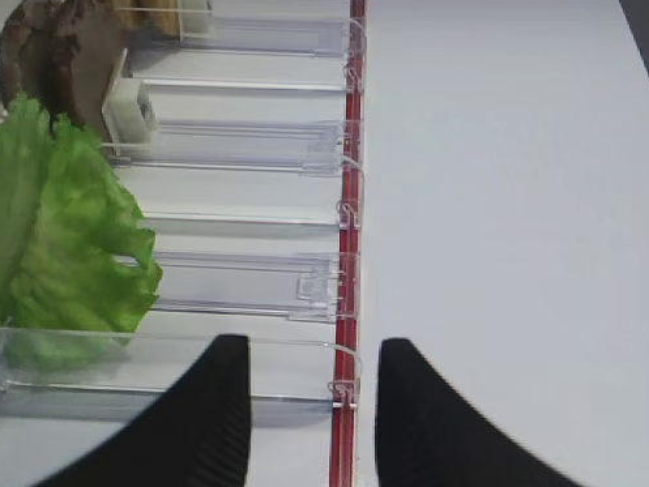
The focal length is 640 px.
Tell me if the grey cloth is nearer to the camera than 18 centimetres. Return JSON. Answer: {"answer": null}
